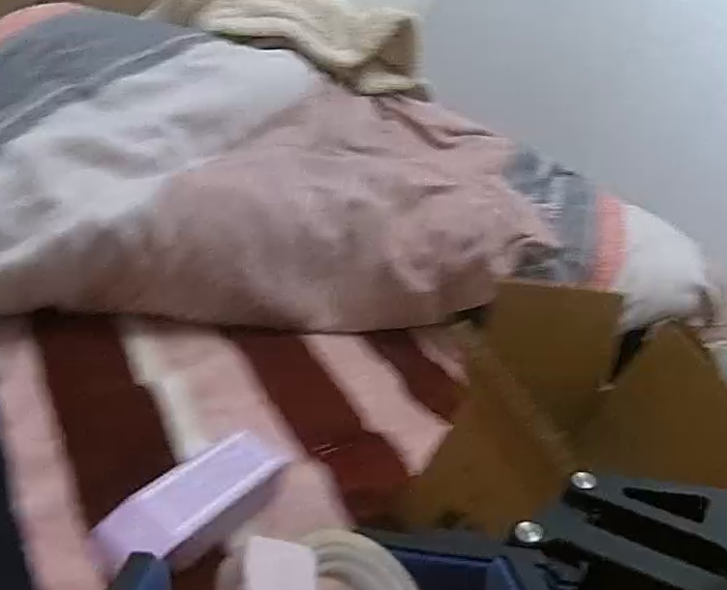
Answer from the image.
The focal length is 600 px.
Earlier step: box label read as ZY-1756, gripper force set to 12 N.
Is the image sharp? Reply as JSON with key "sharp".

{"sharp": false}

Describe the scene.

A crumpled duvet in pink, white and grey lies on a bed with a striped cover, against a pale wall. An open cardboard box and a lilac rectangular object are in front of it. Dark gripper parts show along the bottom edge.

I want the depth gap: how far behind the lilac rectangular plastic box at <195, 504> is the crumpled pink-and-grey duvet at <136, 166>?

~18.0 centimeters

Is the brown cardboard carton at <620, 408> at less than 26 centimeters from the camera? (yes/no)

no

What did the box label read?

The box label read ZY-1756.

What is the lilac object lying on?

The striped bed cover

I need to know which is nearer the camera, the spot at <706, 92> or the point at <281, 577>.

the point at <281, 577>

